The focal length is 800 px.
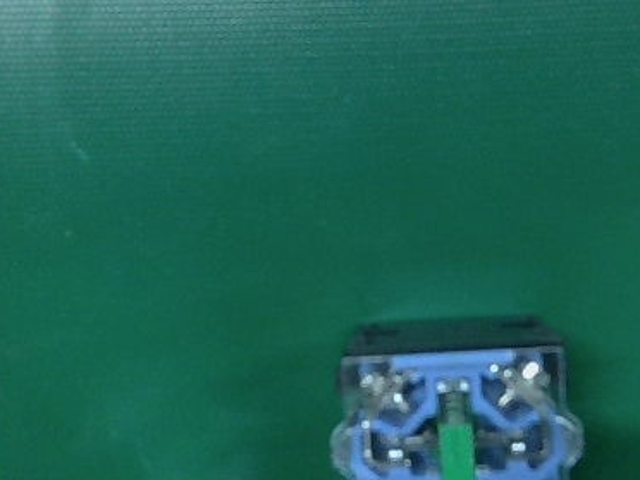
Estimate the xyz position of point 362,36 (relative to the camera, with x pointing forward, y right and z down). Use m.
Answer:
(0.146, 0.008, -0.036)

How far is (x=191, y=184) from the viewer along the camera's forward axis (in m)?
0.151

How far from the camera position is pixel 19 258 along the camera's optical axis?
0.155 meters

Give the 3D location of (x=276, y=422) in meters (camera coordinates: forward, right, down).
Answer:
(0.152, -0.008, 0.035)

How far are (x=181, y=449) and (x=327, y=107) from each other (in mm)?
71

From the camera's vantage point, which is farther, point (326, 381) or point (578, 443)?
point (326, 381)

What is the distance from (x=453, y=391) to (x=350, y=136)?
0.050 m

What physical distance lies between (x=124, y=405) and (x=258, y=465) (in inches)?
1.10

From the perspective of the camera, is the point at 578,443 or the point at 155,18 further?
the point at 155,18

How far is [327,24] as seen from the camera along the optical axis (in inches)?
5.77

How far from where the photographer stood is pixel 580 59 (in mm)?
142

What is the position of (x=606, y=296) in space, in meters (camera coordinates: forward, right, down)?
(0.144, 0.054, 0.010)

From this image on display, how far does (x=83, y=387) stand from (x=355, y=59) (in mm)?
80

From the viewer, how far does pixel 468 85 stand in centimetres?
14.4

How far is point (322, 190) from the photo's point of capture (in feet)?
0.488

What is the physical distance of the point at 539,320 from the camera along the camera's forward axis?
0.469 feet

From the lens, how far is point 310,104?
14.8 cm

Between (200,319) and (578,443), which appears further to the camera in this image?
(200,319)

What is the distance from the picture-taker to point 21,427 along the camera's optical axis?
15.7cm

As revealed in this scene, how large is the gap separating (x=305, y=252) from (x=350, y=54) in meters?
0.037
